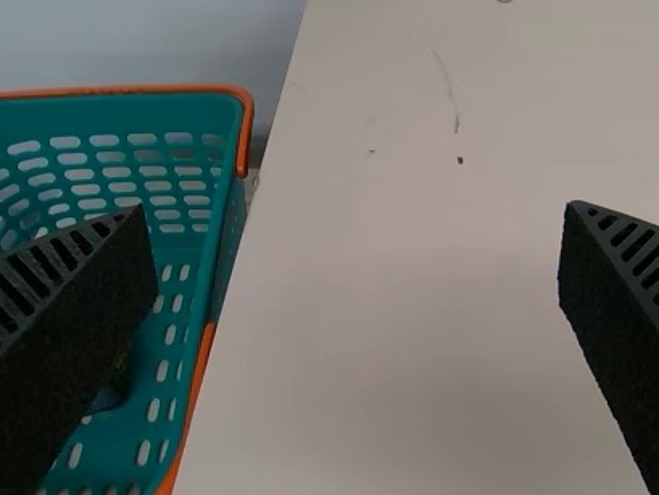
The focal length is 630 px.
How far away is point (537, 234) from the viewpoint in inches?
14.03

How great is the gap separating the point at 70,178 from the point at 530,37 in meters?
0.432

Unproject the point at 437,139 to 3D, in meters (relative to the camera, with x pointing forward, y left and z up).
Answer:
(0.413, -0.072, 0.072)

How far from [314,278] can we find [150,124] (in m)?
0.290

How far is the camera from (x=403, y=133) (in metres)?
0.420

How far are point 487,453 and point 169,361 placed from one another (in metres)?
0.374

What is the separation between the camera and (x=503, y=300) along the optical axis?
33.1cm

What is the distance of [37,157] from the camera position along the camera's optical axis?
585 millimetres

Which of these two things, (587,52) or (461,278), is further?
(587,52)

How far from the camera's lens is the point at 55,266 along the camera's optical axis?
0.108m

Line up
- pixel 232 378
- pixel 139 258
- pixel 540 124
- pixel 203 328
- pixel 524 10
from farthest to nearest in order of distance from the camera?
pixel 524 10 → pixel 540 124 → pixel 203 328 → pixel 232 378 → pixel 139 258

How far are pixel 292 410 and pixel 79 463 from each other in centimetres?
31.2

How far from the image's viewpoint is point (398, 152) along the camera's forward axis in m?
0.409

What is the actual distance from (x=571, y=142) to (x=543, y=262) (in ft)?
0.342

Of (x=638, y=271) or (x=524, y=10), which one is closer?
(x=638, y=271)

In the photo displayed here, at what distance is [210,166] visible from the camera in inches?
23.30

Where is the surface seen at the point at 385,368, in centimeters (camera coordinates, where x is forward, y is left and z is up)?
(31.4, -2.8, -6.0)

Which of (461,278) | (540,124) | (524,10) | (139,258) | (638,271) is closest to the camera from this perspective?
(638,271)

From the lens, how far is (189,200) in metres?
0.626

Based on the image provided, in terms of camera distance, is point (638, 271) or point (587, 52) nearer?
point (638, 271)

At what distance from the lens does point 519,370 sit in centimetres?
30.6

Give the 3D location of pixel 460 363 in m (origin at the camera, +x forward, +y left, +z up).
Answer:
(0.312, -0.065, -0.058)

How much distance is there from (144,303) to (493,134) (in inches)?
12.93
